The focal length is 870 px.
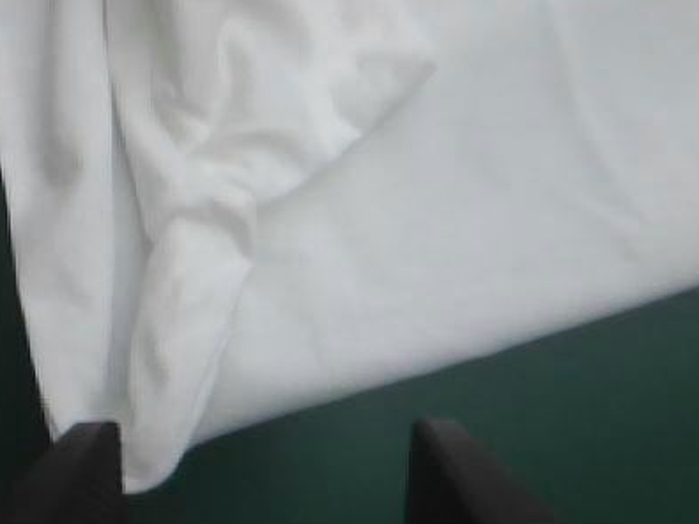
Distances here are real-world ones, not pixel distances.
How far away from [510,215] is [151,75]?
97 mm

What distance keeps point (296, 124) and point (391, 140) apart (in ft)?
0.082

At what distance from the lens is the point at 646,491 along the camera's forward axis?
23.5 cm

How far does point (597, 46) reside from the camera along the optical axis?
0.787 ft

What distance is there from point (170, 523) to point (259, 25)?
0.122 m

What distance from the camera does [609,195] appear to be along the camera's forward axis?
9.31 inches

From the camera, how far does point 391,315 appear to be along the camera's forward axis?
22.0 centimetres

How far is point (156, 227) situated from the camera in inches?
8.11

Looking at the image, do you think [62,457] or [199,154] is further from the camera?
[199,154]

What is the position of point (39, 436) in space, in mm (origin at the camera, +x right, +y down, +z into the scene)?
(-71, 40, 196)

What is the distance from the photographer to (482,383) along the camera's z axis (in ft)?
0.738

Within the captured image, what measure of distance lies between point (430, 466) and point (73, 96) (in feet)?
0.453

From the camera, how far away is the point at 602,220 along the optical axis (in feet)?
0.774

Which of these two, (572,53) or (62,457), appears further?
(572,53)

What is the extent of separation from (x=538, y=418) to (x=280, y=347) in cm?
6.9

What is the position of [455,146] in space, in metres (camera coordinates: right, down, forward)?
(0.027, -0.030, 0.228)

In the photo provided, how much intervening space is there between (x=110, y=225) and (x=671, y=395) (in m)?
0.150

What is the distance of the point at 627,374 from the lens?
235mm

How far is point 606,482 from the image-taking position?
232 millimetres

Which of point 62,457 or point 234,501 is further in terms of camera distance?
point 234,501

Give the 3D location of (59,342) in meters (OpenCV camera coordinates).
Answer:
(-0.065, 0.018, 0.192)
